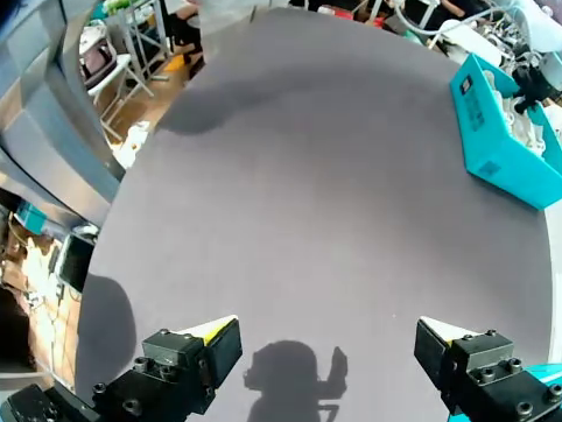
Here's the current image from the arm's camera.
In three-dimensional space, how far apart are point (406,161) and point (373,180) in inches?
3.5 inches
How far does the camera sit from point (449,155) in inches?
16.6 inches
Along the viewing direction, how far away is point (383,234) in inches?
13.8 inches
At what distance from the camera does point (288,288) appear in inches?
12.5 inches
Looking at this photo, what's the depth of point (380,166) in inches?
15.8 inches
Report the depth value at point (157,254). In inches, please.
13.2 inches
